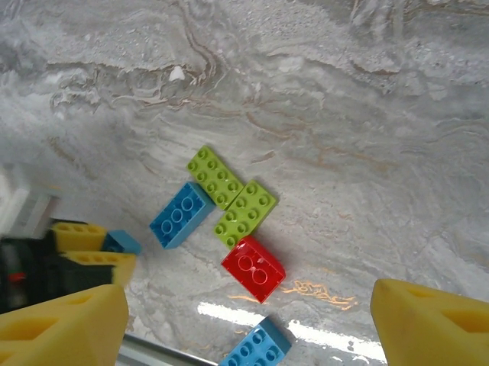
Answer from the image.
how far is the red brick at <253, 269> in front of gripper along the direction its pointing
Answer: 126 millimeters
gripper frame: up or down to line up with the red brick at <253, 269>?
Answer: down
